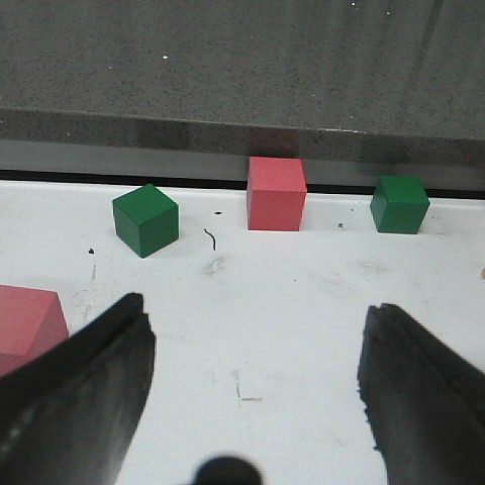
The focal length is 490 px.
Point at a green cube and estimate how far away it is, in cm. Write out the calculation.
Position in the image: (147, 214)
Edges: (117, 234), (177, 204)
Apparent span = sqrt((177 - 117)^2 + (234 - 204)^2) = 67 px
Real span ≈ 7.3 cm
Distance from the camera = focal length * real span / apparent span = 490 * 7.3 / 67 = 53.4 cm
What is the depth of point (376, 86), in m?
0.655
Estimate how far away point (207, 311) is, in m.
0.474
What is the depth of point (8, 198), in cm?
56.1
